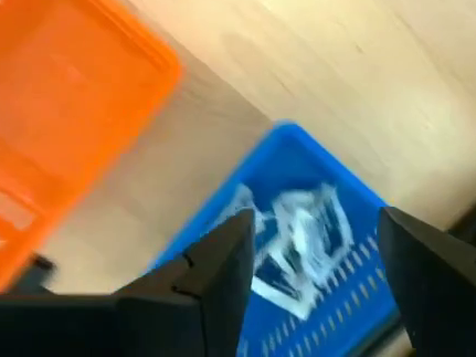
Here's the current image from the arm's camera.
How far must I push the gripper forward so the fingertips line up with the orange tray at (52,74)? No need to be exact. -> 11 centimetres
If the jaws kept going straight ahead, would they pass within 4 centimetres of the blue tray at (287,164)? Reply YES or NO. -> YES
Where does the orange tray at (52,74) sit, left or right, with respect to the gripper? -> left
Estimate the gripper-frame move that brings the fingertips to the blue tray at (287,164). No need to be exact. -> left 1 centimetre / down 3 centimetres / forward 12 centimetres
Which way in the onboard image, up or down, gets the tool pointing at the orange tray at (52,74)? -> up
